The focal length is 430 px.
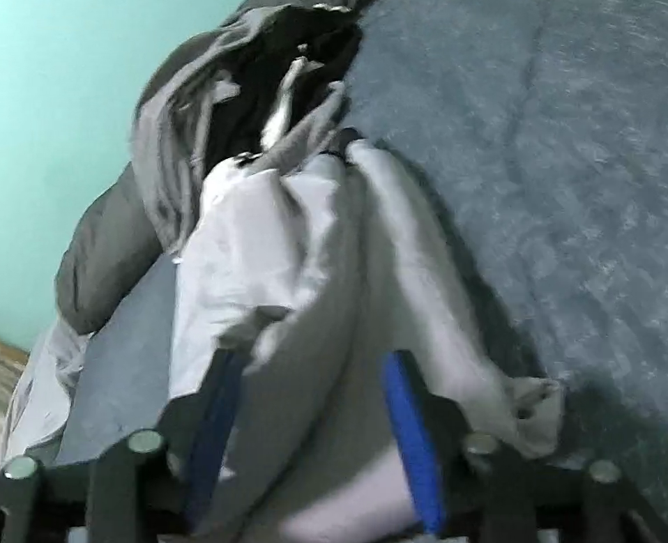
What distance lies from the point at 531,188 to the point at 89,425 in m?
0.999

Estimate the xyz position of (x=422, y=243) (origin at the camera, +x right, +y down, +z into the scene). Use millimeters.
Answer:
(49, -15, 238)

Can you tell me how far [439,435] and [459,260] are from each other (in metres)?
0.187

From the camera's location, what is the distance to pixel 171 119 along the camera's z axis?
23.43 inches

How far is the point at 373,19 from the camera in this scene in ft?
2.054

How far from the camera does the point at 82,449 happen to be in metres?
0.802

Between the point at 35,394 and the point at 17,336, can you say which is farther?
the point at 17,336

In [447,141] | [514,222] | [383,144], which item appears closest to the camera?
[514,222]

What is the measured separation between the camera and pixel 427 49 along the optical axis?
41.9 centimetres

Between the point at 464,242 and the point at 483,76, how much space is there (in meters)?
0.158

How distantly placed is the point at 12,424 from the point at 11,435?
0.320 feet

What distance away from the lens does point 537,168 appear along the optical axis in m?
0.234

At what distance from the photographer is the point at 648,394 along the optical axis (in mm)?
132

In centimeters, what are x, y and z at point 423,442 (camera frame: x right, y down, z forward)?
(1.9, 3.5, 8.2)

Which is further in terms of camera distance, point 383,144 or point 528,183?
point 383,144

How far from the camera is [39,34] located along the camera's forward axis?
89.1 centimetres

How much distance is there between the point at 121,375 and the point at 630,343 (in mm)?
887

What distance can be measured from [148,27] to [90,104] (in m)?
0.306

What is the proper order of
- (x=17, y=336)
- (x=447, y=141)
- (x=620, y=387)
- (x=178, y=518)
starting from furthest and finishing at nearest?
(x=17, y=336) → (x=447, y=141) → (x=620, y=387) → (x=178, y=518)

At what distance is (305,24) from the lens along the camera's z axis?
0.625 meters

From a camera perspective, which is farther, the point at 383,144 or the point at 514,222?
the point at 383,144

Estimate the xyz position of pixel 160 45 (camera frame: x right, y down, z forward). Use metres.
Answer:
(-0.471, -0.615, 0.991)

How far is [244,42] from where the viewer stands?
0.624 metres
